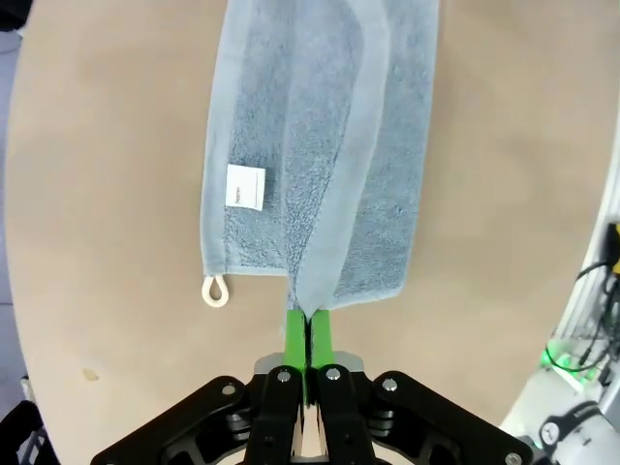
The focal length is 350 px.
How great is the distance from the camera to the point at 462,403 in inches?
13.50

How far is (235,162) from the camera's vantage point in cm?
25.2

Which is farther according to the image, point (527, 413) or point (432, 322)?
point (527, 413)

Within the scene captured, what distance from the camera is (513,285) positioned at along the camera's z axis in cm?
30.0

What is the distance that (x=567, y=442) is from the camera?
0.369 metres

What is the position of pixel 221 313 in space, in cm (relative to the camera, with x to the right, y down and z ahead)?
(-7.5, 6.4, 29.2)

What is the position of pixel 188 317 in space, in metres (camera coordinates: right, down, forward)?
(-0.106, 0.069, 0.292)

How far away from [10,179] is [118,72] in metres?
0.156

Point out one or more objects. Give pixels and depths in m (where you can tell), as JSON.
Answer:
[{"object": "tan table", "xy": [108, 194], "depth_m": 0.256}, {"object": "white label", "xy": [246, 187], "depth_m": 0.257}, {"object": "towel", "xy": [320, 146]}]

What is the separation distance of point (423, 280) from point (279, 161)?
0.518 ft

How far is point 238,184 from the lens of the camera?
256 millimetres

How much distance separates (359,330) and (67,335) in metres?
0.297

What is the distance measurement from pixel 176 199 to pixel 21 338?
0.893 ft

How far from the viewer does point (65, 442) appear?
13.68 inches

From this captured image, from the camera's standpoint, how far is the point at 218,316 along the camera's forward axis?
0.960 feet

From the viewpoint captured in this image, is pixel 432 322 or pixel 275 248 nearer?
pixel 275 248

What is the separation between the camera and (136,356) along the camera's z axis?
0.303 m
